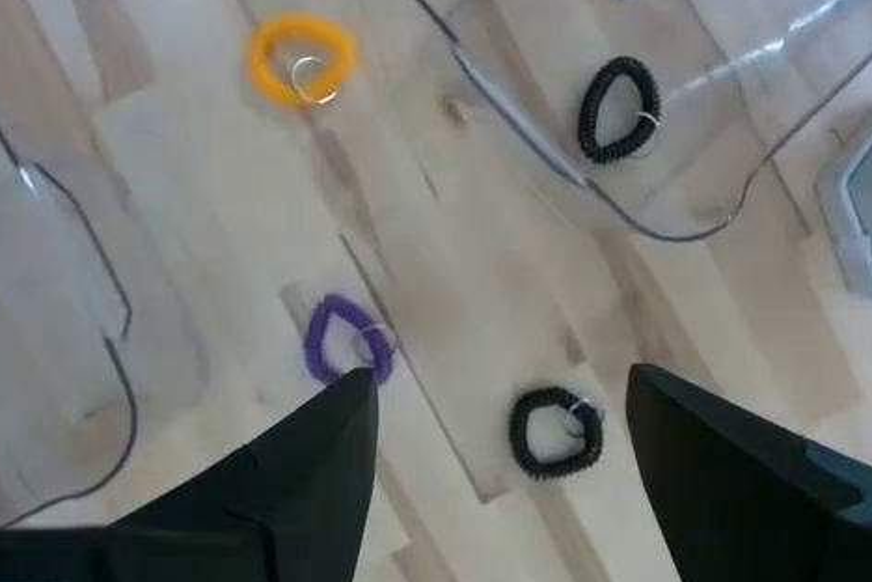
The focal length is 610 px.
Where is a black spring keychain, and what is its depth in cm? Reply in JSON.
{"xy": [548, 398], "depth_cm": 32.8}
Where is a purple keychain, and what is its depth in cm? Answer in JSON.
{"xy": [338, 306], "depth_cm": 32.4}
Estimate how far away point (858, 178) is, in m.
0.31
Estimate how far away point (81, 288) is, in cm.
31.8
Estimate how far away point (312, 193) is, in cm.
32.3
